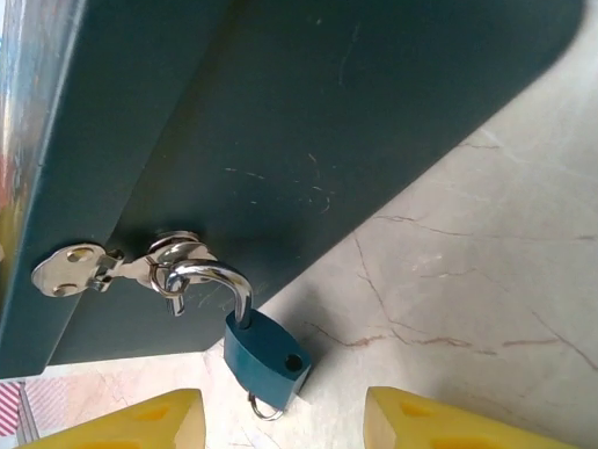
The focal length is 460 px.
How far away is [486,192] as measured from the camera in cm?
9.0

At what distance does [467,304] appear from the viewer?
0.091 metres

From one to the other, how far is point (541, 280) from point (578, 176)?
18mm

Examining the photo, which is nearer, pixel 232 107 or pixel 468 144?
pixel 232 107

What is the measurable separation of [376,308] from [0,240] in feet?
0.341

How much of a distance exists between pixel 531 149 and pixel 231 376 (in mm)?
124

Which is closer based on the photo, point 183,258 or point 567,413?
point 567,413

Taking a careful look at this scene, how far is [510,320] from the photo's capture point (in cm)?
8.4

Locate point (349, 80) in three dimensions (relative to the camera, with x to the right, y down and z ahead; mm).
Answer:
(8, -22, 72)

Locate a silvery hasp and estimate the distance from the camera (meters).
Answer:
[86,272], 0.091 meters

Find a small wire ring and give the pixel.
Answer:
(263, 405)

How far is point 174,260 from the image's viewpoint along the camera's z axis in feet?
0.319

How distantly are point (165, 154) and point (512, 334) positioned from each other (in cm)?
6.9

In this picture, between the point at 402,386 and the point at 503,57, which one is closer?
the point at 503,57

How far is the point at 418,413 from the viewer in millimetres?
79

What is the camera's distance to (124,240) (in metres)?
0.092

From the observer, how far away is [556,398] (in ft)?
0.251

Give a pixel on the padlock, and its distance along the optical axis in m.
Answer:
[267, 356], 0.111 m

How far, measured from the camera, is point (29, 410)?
572 millimetres

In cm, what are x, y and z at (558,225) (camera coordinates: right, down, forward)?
(4.4, 0.0, 7.9)
